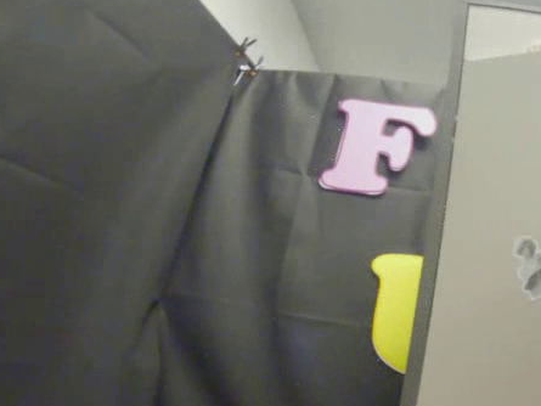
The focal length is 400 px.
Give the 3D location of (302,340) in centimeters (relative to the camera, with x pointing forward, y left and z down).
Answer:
(80.1, -5.7, 33.9)

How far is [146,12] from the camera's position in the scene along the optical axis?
920mm

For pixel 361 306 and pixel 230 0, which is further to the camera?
pixel 230 0

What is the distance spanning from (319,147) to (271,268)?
371mm

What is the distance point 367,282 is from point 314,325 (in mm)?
160

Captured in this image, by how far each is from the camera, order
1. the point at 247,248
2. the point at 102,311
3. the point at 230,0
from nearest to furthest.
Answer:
the point at 102,311 → the point at 247,248 → the point at 230,0

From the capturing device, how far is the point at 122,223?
86.9 cm

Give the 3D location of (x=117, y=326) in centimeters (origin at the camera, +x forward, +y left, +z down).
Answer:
(81.4, 37.2, 29.5)

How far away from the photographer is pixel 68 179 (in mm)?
751

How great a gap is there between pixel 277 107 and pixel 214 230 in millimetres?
447

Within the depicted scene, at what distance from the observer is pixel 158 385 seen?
0.86 m

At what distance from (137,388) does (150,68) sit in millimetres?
889

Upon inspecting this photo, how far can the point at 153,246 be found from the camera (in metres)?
0.94

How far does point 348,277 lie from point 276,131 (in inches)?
20.13

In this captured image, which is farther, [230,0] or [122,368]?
[230,0]

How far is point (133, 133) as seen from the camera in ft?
2.99

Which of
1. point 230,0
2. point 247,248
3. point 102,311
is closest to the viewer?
point 102,311

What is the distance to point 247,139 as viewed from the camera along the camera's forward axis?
1072 mm

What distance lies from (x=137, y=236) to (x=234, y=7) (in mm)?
1502

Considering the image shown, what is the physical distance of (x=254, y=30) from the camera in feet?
6.48

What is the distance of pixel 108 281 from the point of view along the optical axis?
0.82 metres

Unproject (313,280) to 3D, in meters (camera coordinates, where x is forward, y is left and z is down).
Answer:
(0.855, -0.092, 0.196)
